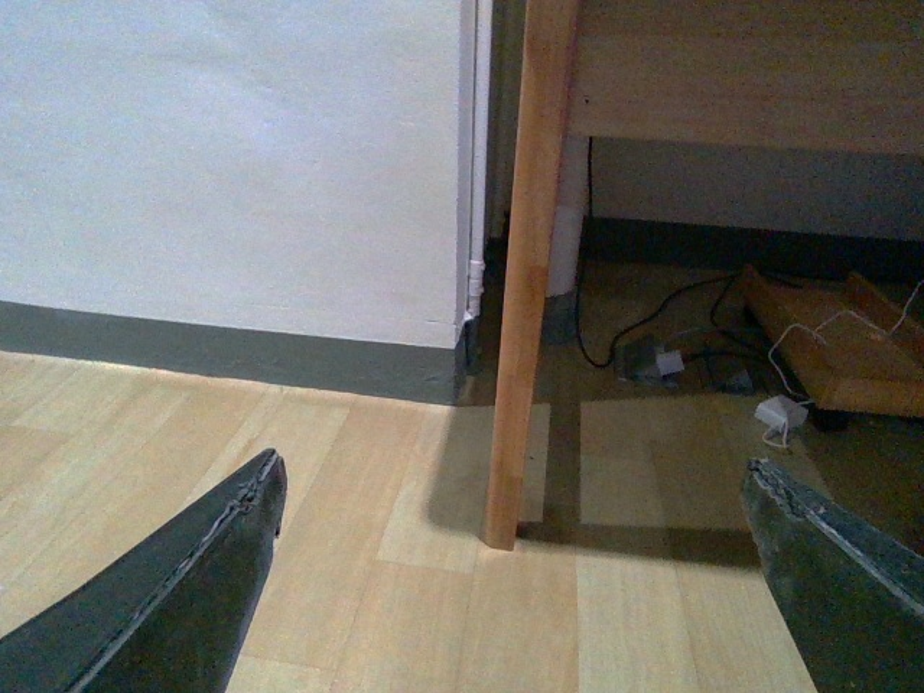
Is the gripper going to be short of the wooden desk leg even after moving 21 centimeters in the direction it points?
Yes
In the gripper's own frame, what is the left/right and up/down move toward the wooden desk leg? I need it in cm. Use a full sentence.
Aiming the tool tip at the wooden desk leg without moving forward requires 5.9 centimeters to the right and 6.1 centimeters up.
